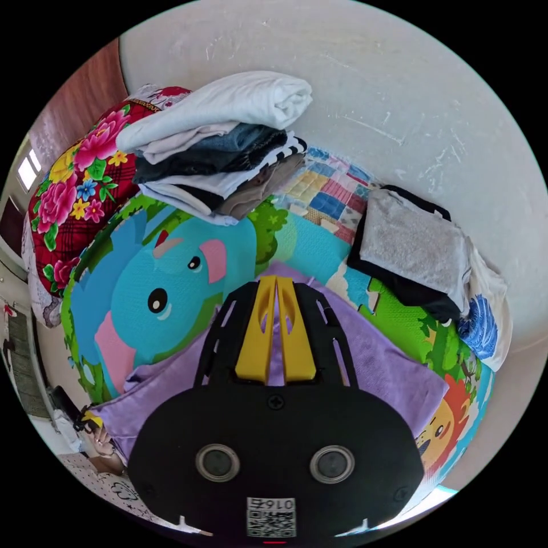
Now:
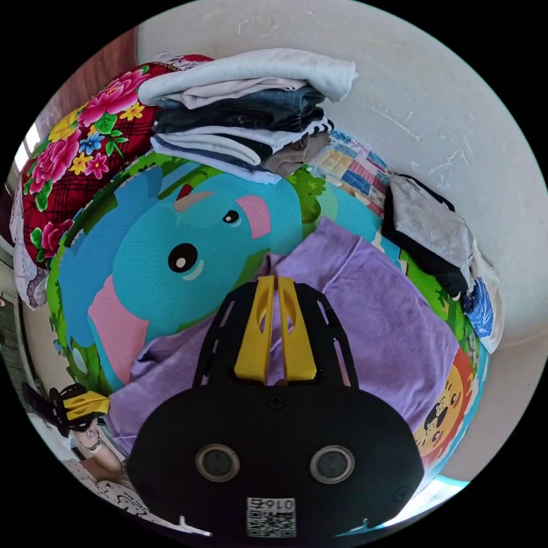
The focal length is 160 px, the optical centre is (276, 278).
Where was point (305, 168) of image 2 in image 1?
[269, 201]
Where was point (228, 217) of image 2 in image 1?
[191, 263]
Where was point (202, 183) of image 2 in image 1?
[176, 228]
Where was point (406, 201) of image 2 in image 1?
[382, 221]
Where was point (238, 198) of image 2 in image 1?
[202, 243]
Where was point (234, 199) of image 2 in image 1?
[198, 244]
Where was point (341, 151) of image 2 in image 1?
[316, 171]
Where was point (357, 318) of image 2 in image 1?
hidden
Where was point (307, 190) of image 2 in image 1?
[266, 227]
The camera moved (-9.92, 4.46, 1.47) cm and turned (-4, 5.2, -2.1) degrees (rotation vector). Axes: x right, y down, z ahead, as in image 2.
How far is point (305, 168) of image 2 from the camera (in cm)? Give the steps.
In image 1: (269, 201)
Lens distortion: too large to triangulate
Depth by eye ≈ 29.7 cm
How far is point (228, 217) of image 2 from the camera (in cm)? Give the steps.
In image 1: (191, 263)
Lens distortion: too large to triangulate
Depth by eye ≈ 23.5 cm
